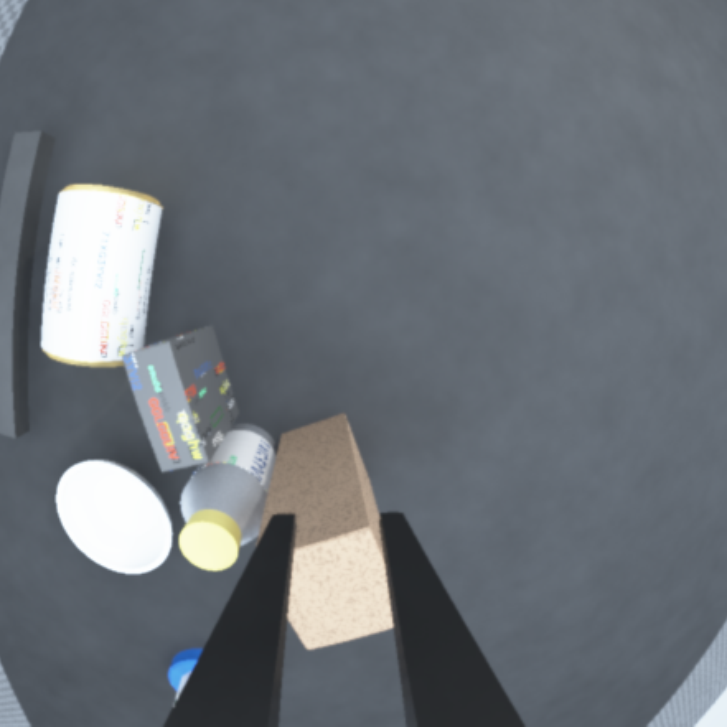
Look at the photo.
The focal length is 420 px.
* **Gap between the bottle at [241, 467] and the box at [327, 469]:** 0.7 cm
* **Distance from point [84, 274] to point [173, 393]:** 9.3 cm
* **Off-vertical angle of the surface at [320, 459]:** 0°
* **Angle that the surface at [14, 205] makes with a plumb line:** 90°
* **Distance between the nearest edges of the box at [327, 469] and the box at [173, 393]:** 3.5 cm
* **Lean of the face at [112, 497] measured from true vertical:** 90°
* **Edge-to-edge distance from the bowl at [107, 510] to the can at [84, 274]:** 8.3 cm
